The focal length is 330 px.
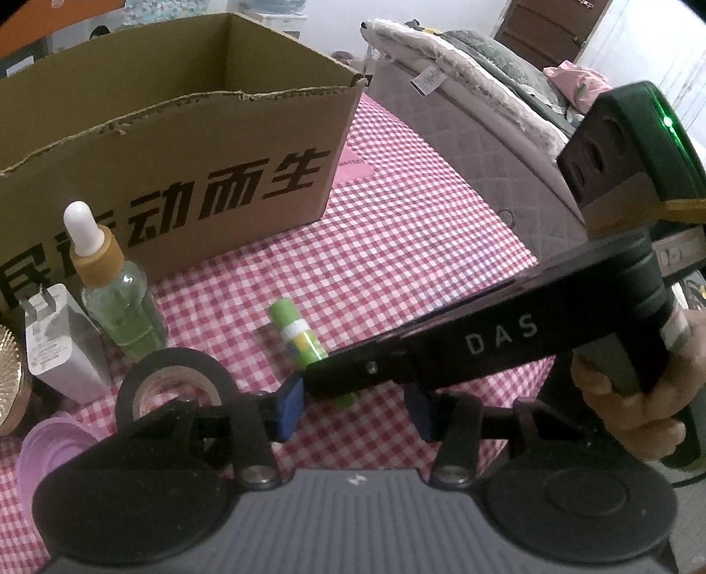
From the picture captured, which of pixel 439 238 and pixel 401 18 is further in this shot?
pixel 401 18

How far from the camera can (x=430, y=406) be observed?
100mm

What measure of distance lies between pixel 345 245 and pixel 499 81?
564mm

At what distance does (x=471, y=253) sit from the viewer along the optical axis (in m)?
0.253

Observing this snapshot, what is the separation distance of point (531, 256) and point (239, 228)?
0.255m

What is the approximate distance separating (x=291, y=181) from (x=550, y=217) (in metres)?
0.465

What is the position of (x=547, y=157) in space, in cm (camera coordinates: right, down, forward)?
(29.3, -22.0, 41.1)

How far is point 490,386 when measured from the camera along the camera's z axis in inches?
7.41

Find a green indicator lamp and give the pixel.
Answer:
(667, 122)

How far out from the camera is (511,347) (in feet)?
0.258

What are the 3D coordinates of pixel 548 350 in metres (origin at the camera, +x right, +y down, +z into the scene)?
(0.048, 0.013, 0.072)

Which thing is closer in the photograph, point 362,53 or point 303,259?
point 303,259

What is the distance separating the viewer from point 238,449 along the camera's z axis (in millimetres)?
68

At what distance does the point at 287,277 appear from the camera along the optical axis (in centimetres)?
19.3

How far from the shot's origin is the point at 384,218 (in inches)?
9.58

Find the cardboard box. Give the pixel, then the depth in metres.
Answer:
(176, 146), 0.109 metres

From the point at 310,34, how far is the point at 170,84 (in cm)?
175.3

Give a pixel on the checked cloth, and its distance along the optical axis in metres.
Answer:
(397, 230), 0.241 metres

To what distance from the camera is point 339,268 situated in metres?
0.207

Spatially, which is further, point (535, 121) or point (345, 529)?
point (535, 121)
